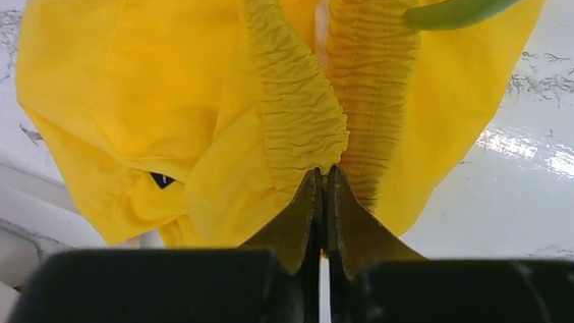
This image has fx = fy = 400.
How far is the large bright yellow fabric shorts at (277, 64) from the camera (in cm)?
19.8
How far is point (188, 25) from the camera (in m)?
0.206
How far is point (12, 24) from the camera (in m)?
0.260
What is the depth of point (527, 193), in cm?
21.3
